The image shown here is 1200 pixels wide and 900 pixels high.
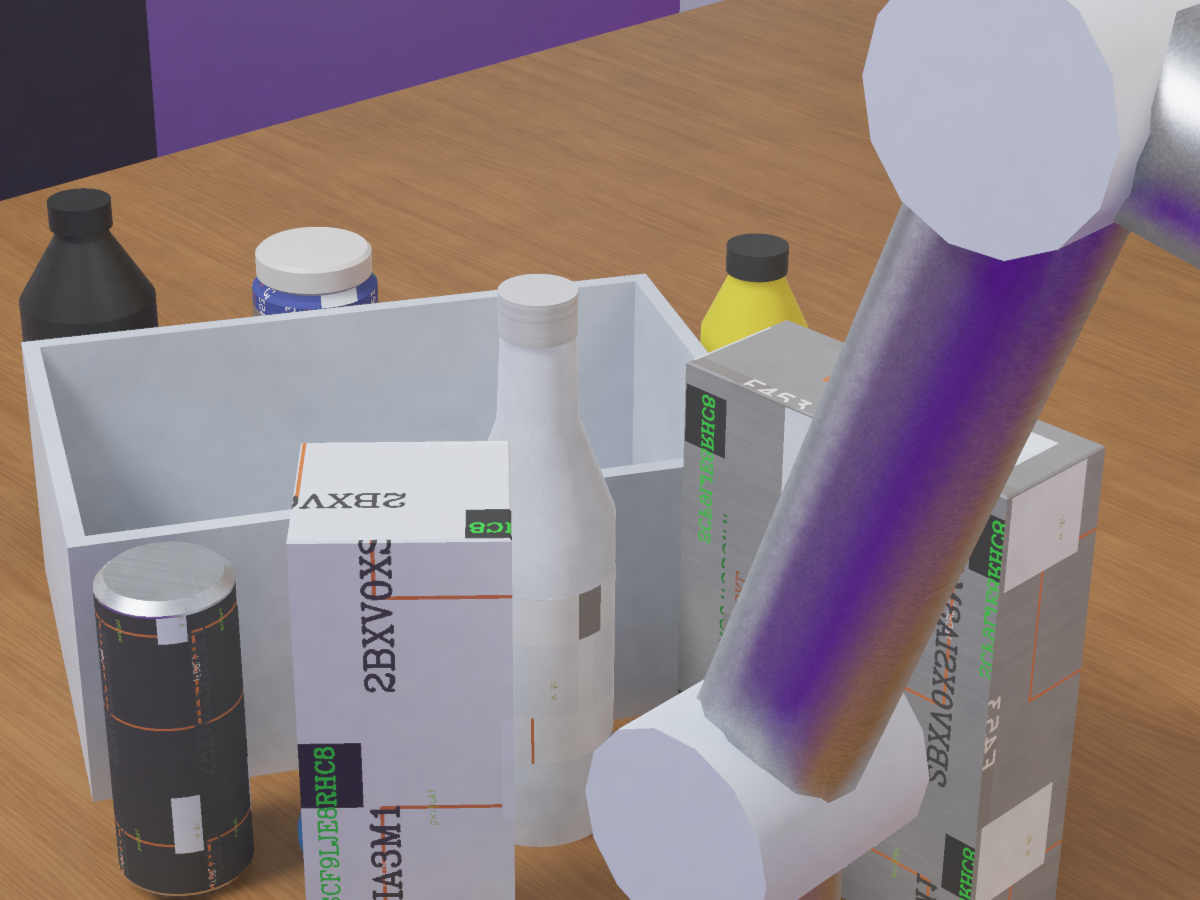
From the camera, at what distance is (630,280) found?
4.035ft

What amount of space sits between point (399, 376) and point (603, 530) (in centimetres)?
27.3

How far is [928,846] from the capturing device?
3.098 ft

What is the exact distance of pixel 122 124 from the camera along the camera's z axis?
101.46 inches

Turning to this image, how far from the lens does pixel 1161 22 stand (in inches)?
22.38

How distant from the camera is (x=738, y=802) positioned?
0.720 meters

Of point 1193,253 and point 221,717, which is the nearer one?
point 1193,253

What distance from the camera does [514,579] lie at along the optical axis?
96.4cm

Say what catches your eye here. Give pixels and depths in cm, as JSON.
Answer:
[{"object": "can", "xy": [175, 717], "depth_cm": 94.5}]

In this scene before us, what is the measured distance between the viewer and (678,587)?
3.547ft

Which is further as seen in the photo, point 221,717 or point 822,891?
point 221,717

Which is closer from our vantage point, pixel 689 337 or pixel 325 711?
pixel 325 711

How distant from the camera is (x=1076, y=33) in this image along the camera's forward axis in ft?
1.820

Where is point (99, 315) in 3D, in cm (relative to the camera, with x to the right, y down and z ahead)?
(-23.6, -6.4, 119.5)

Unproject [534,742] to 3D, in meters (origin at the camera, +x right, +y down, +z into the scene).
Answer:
(-0.026, 0.115, 0.996)

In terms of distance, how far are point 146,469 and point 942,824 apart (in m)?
0.450

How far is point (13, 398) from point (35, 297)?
192 mm

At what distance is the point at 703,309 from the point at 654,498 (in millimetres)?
451
